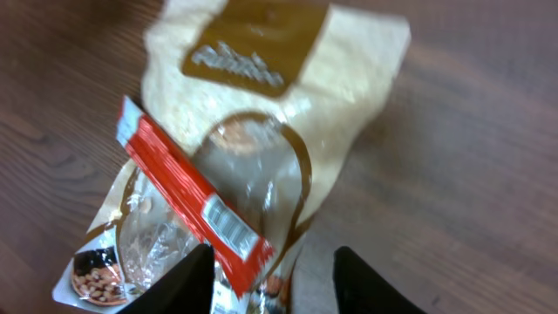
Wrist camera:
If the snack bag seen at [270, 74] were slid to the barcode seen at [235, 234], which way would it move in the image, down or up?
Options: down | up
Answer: down
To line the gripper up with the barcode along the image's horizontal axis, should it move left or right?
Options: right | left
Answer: left
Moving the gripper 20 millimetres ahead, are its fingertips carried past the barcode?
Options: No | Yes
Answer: No
